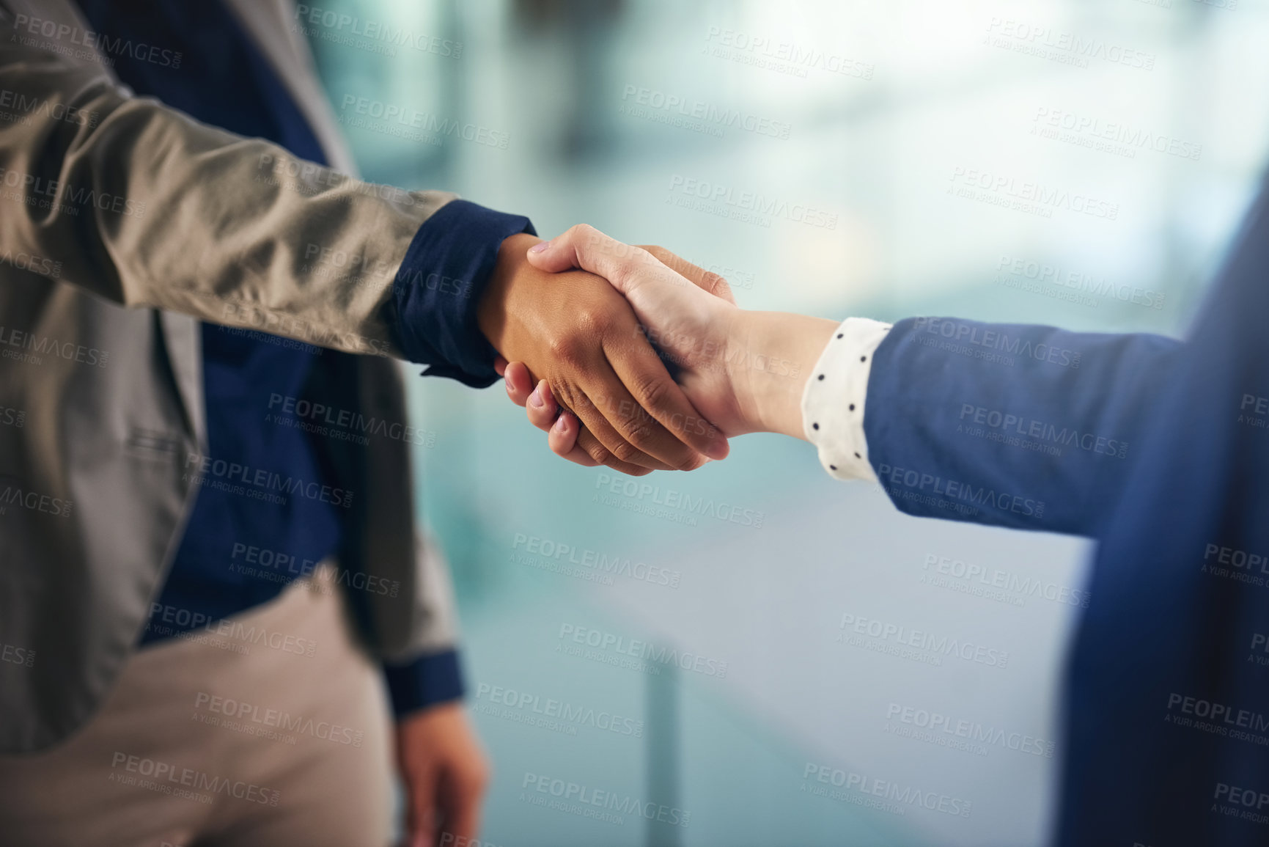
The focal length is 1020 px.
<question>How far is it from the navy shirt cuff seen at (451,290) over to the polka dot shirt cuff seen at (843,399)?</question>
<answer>About 23 cm</answer>
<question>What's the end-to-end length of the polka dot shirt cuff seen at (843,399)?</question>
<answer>About 9 cm</answer>
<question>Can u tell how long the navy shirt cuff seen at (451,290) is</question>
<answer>About 10 cm</answer>
